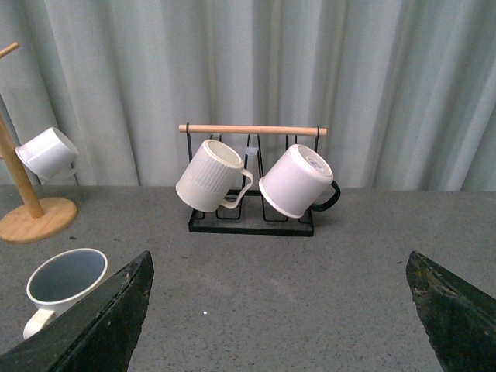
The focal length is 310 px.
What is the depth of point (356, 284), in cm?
45.4
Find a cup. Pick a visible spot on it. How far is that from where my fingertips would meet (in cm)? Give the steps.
Where the fingertips would meet: pixel (272, 259), depth ≈ 10.0 cm
Cup: pixel (212, 170), depth ≈ 47.5 cm
Ahead = object depth - fingertip depth = 47.5 - 10.0 = 37.5 cm
Right of the fingertips ≈ -6.3 cm
Down from the fingertips ≈ -5.1 cm
Total distance = sqrt(ahead^2 + right^2 + down^2) = sqrt(37.5^2 + (-6.3)^2 + (-5.1)^2) = 38.4 cm
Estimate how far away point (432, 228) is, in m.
0.572
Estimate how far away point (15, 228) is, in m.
0.557
